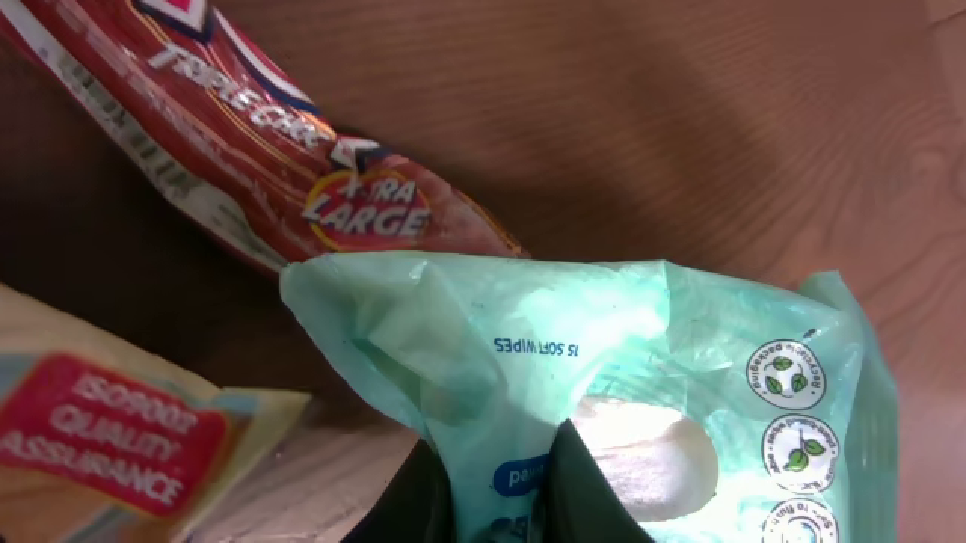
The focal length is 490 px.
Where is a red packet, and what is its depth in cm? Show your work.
Position in the image: (287, 151)
Opposite edges: (195, 220), (297, 85)
Span in pixels = sqrt((297 - 195)^2 + (220 - 85)^2) = 169 px
True span: about 4.0 cm
Distance = focal length * true span / span in pixels = 490 * 4.0 / 169 = 11.6 cm
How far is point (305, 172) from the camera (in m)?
0.12
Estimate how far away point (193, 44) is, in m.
0.10
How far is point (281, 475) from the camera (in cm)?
12.2
